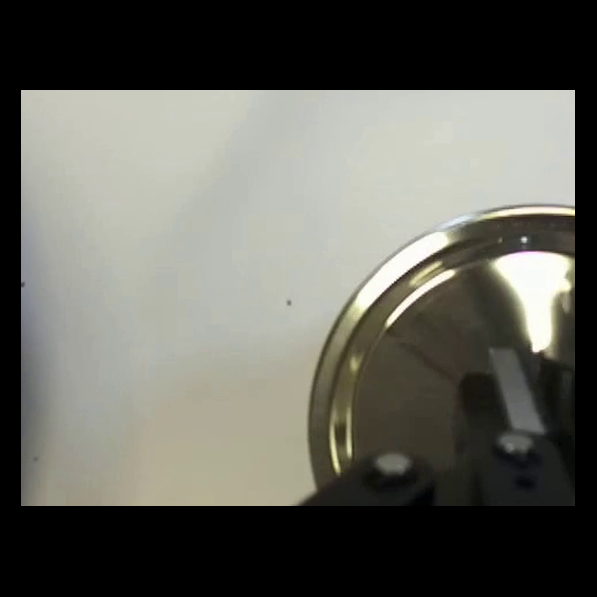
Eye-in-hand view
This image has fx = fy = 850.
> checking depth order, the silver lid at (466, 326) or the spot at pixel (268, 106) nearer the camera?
The silver lid at (466, 326)
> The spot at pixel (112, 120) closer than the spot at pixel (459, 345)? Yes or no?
No
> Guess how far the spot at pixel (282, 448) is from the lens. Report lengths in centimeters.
26.9 cm
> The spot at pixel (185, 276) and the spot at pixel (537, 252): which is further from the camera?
The spot at pixel (185, 276)
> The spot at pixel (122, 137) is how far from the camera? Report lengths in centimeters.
27.8 cm
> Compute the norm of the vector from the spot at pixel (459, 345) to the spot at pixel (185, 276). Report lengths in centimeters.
10.7 cm
